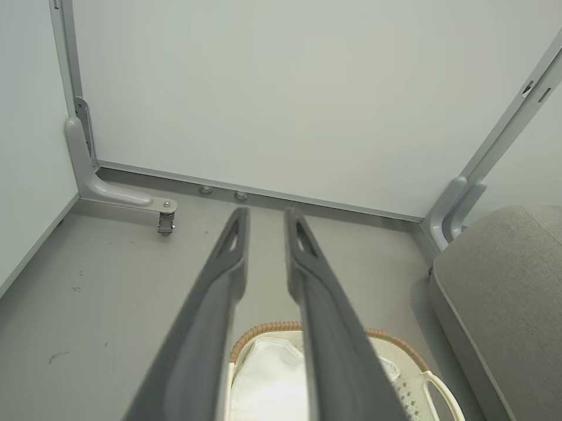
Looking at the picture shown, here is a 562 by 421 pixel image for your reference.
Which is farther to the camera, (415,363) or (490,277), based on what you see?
(490,277)

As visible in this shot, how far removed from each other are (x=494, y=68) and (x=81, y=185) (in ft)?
3.12

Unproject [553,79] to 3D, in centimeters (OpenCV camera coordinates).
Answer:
(62.4, -30.0, 66.9)

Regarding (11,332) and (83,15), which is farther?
(83,15)

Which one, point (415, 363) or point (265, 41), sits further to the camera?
point (265, 41)

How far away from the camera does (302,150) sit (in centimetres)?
74.1

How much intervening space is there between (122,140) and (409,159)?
74.2 cm

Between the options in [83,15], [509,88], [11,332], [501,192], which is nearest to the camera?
[11,332]

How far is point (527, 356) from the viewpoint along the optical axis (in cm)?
43.7

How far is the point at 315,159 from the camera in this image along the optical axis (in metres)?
0.76

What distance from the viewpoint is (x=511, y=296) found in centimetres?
48.4

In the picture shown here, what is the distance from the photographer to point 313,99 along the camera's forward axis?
0.67m

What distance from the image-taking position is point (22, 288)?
19.52 inches

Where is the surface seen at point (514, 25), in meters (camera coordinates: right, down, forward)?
(0.478, -0.380, 0.599)

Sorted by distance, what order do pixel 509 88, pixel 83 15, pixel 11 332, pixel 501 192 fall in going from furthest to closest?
pixel 501 192 → pixel 509 88 → pixel 83 15 → pixel 11 332

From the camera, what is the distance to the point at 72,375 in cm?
41.6

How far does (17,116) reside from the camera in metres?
0.39

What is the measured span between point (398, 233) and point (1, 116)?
3.302ft

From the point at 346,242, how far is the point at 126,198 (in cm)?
61.4

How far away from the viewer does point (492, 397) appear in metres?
0.48

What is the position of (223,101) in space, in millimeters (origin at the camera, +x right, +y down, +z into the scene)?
(-132, -251, 652)

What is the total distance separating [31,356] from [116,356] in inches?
5.36

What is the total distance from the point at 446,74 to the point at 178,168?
672mm
